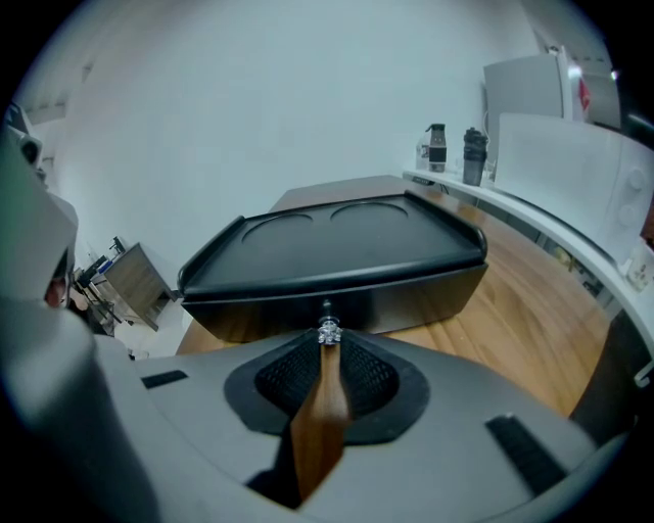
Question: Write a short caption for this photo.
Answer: A gripper reaches toward the clear, faceted knob on the front of a black box on a wooden table.

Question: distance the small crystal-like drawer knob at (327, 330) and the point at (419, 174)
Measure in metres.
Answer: About 0.835 metres.

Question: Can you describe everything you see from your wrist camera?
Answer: A black box with a tray-like top sits on a wooden table against a plain pale wall, with your gripper close to its front. To the right, a white shelf holds a couple of bottles and a large white appliance. On the left, farther back, there is a small wooden cabinet with some clutter around it.

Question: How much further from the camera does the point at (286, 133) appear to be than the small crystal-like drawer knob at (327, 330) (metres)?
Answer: About 0.536 metres.

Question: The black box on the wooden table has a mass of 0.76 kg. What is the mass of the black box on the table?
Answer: The black box has a mass of 0.76 kg.

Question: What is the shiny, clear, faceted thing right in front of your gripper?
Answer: A crystal-like knob

